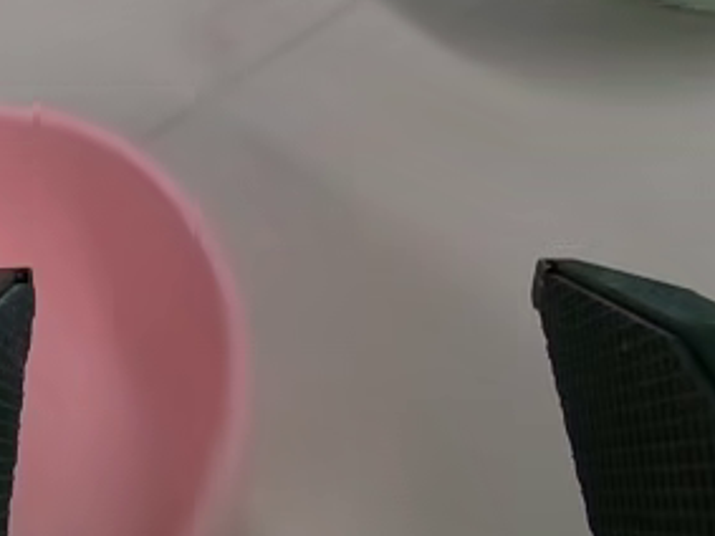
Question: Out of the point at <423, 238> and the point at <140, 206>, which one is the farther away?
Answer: The point at <423, 238>

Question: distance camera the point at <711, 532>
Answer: 2.9 in

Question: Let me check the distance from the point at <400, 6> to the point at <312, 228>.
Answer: 3.4 in

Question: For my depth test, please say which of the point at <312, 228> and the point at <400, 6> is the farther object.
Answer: The point at <400, 6>

